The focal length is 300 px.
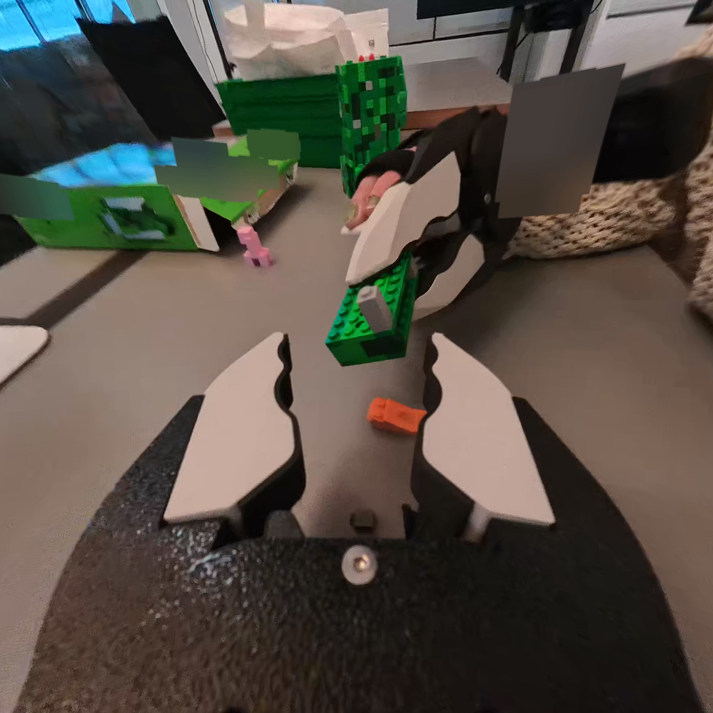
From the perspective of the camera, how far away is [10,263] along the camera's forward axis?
398 millimetres

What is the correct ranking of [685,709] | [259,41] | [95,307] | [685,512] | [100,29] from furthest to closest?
[100,29] > [259,41] > [95,307] > [685,512] > [685,709]

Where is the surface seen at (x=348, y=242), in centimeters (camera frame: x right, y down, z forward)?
(-1.0, -13.6, 35.6)

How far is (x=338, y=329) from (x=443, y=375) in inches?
2.17

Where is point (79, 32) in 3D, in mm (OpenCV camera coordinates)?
(-2862, -3346, 3092)

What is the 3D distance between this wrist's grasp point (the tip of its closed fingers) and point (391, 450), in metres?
0.075

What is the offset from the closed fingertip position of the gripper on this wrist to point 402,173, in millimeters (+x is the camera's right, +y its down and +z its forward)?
(26, -96, 28)

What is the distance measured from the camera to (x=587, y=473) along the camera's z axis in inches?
2.69

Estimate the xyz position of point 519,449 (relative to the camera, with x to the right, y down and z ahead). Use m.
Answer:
(0.041, 0.023, 0.075)

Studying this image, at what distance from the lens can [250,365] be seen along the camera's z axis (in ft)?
0.338

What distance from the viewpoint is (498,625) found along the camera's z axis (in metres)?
0.043

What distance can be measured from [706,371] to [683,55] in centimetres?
22.3

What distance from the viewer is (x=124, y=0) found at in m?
2.914

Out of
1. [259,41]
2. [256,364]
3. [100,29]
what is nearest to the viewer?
[256,364]

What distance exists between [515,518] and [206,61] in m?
4.737

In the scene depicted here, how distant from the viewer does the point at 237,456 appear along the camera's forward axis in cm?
7.2

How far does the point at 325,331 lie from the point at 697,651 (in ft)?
0.808

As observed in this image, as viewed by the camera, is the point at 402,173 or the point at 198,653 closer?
the point at 198,653

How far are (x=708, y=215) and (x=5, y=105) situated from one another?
426.3 centimetres

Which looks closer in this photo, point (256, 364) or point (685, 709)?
point (685, 709)

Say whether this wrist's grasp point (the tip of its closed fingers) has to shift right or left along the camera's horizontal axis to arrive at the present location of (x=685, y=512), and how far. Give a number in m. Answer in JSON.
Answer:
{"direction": "right", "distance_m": 0.155}

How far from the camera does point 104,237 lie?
386 millimetres

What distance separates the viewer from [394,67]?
33.5 centimetres

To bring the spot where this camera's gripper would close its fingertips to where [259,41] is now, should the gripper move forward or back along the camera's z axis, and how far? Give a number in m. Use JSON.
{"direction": "forward", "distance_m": 0.303}

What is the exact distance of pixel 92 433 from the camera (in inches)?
7.95

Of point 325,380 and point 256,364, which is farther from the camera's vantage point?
point 325,380

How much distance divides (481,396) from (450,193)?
0.127m
